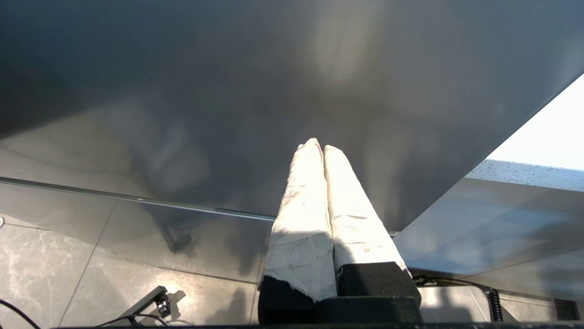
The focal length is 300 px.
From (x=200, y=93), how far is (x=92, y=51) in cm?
5.1

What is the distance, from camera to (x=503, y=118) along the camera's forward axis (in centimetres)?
13.5

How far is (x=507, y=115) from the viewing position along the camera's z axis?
0.437 feet

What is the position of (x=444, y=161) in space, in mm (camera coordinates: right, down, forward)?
(87, -4, 168)

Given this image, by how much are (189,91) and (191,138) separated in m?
0.043

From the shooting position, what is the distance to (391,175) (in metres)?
0.189

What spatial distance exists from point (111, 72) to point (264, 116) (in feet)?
0.256

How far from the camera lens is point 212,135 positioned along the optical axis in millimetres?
179

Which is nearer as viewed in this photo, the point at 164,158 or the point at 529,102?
the point at 529,102

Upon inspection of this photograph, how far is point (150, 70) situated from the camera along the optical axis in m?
0.140

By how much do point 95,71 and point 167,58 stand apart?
44 millimetres

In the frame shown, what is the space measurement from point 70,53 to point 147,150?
0.260 ft

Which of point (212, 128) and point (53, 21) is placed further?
point (212, 128)

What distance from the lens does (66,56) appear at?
0.141 m

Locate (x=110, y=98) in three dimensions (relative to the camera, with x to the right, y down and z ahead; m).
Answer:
(-0.100, -0.039, 0.162)

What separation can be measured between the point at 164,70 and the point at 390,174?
0.141 metres

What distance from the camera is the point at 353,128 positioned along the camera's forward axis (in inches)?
6.13

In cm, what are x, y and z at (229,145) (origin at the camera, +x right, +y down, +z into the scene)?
(-4.0, -1.5, 18.5)

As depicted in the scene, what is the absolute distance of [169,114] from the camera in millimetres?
167

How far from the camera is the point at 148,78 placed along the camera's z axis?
145mm

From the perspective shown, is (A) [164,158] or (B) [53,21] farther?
(A) [164,158]
